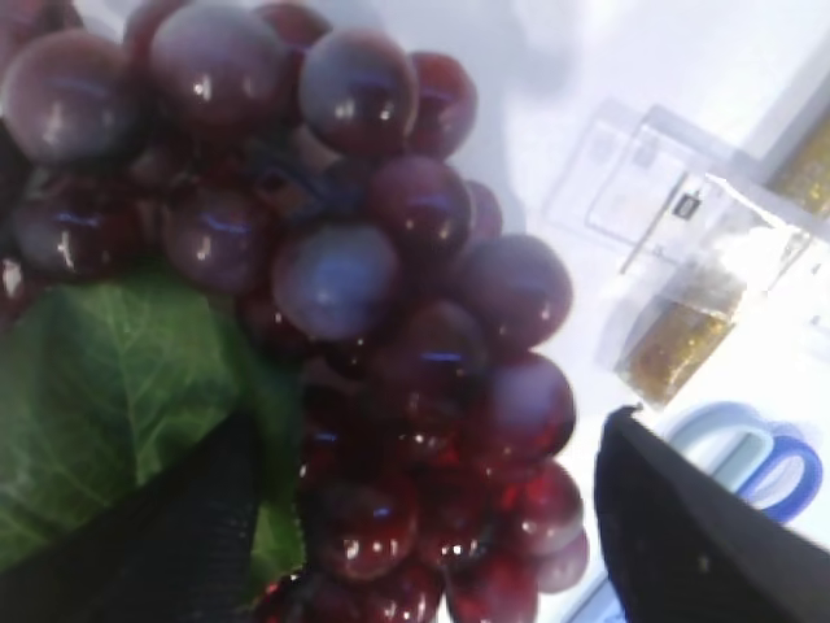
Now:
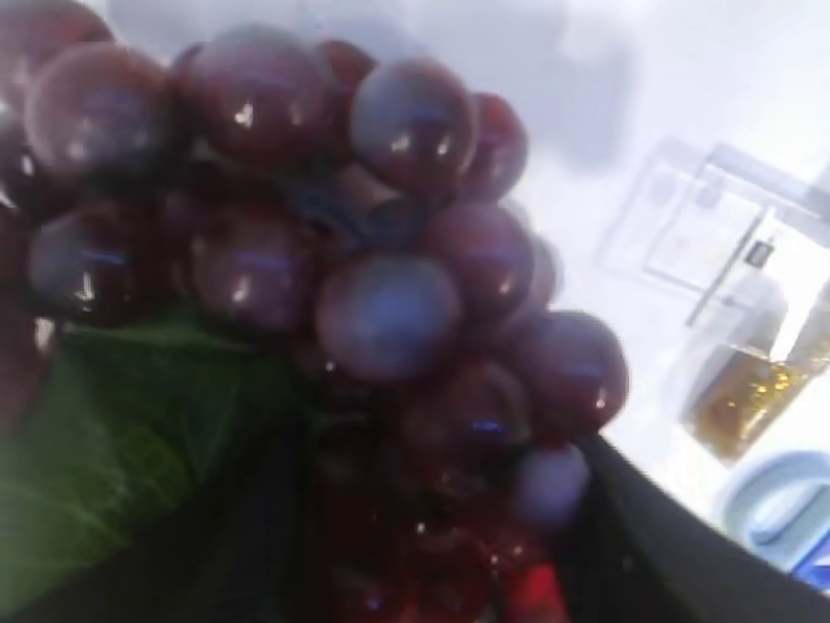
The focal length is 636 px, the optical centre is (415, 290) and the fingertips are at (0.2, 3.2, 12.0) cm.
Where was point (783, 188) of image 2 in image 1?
[712, 151]
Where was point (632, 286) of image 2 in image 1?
[575, 238]
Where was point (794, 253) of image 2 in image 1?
[717, 206]
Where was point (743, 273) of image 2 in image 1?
[671, 224]
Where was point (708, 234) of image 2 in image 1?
[643, 191]
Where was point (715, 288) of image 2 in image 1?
[645, 240]
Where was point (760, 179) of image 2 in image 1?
[692, 142]
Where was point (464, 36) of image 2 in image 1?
out of view
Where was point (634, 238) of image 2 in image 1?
[578, 192]
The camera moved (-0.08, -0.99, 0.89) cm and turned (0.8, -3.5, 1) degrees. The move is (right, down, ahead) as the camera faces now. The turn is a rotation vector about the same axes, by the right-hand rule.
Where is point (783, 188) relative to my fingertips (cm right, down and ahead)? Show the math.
In image 1: (712, 151)
Lens distortion: small
With the camera's turn undone = (712, 151) rotated by (-0.8, 3.5, -1) degrees = (757, 150)
Disparity in y = 150 - 188 = -38 px
Pixels from centre = 150 - 290 = -140 px
Depth = (focal length * move down - pixels from centre * move ahead) / disparity = (636 * (-0.99) - (-140) * 0.89) / (-38) = (-629.64 - (-124.6)) / (-38) = -505.04 / (-38) = 13.3 cm
Right of the camera = (x - centre x) * depth / focal length = (783 - 415) * 13.3 / 636 = 7.7 cm
Down from the camera = (y - centre y) * depth / focal length = (188 - 290) * 13.3 / 636 = -2.1 cm
From the fingertips = (right, down, depth) - fingertips = (7.7, -2.1, 13.3) - (0.2, 3.2, 12.0) = (7.5, -5.3, 1.3) cm
Between the fingers? no
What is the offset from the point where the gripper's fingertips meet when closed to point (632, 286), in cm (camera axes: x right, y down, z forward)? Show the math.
In image 1: (575, 238)
Lens distortion: small
With the camera's turn undone = (575, 238) rotated by (-0.8, 3.5, -1) degrees = (616, 243)
Disparity in y = 243 - 286 = -43 px
Pixels from centre = 243 - 290 = -47 px
Depth = (focal length * move down - pixels from centre * move ahead) / disparity = (636 * (-0.99) - (-47) * 0.89) / (-43) = (-629.64 - (-41.83)) / (-43) = -587.81 / (-43) = 13.7 cm
Right of the camera = (x - centre x) * depth / focal length = (632 - 415) * 13.7 / 636 = 4.7 cm
Down from the camera = (y - centre y) * depth / focal length = (286 - 290) * 13.7 / 636 = -0.1 cm
From the fingertips = (right, down, depth) - fingertips = (4.7, -0.1, 13.7) - (0.2, 3.2, 12.0) = (4.5, -3.3, 1.7) cm
Between the fingers? no
